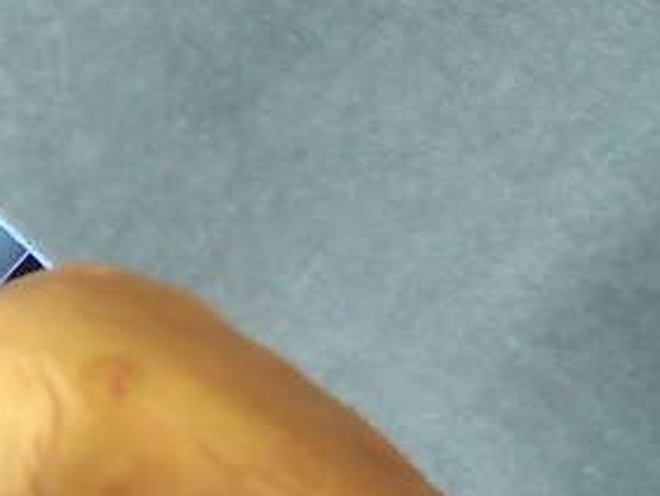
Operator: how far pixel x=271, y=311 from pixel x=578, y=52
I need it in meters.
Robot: Approx. 0.118 m.
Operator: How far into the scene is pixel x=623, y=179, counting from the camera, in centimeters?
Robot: Approx. 32.0 cm.
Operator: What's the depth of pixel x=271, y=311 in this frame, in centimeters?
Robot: Approx. 33.0 cm.
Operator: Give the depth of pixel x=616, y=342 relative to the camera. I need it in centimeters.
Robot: Approx. 31.6 cm.
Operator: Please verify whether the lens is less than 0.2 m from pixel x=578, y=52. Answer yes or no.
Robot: No.
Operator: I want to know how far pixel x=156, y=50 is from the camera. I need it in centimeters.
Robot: Approx. 34.3 cm.
